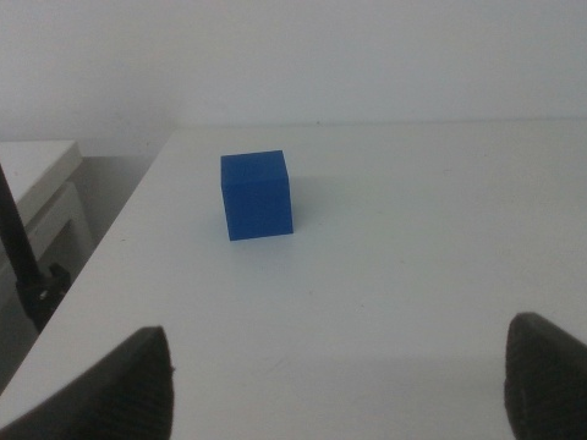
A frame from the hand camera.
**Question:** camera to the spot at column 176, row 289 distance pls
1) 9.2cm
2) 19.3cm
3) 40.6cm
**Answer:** 3)

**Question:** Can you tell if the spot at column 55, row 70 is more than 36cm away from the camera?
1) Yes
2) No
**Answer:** 1)

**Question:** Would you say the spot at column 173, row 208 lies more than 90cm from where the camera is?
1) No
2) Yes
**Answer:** 1)

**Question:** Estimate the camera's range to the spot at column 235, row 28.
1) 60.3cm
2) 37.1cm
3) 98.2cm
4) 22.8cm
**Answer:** 1)

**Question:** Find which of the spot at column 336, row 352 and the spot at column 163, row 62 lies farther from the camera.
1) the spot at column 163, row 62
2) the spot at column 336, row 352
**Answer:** 1)

